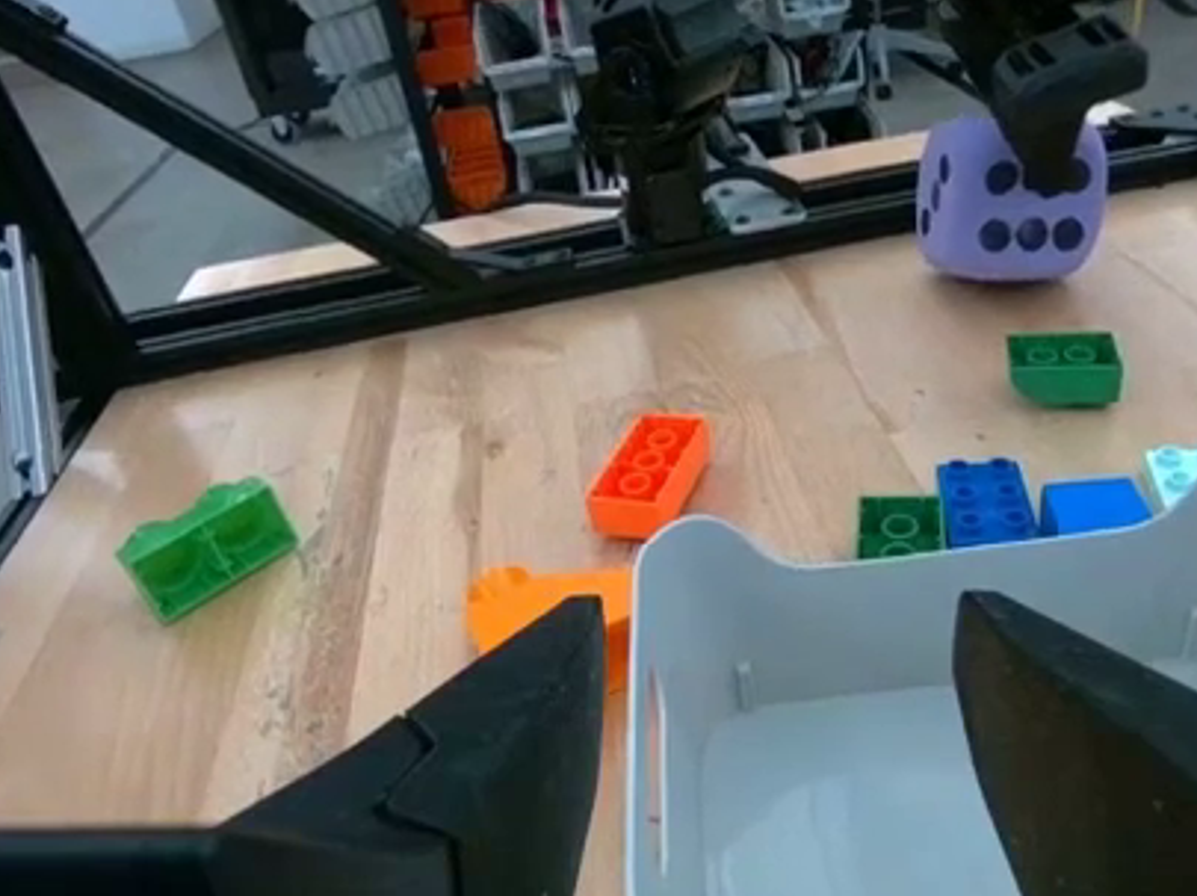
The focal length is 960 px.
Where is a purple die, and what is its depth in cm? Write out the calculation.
Position in the image: (997, 235)
Endpoints: (917, 198), (1103, 198)
Apparent size = 1103 - 917 = 186 px
Real size ≈ 9.0 cm
Distance = focal length * real size / apparent size = 960 * 9.0 / 186 = 46.5 cm
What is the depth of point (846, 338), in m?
0.512
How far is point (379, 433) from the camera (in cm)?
49.7
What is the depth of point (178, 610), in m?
0.396
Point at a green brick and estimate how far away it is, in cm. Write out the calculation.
Position in the image: (190, 554)
Endpoints: (188, 513), (231, 588)
Apparent size = sqrt((231 - 188)^2 + (588 - 513)^2) = 86 px
Real size ≈ 3.6 cm
Distance = focal length * real size / apparent size = 960 * 3.6 / 86 = 40.2 cm
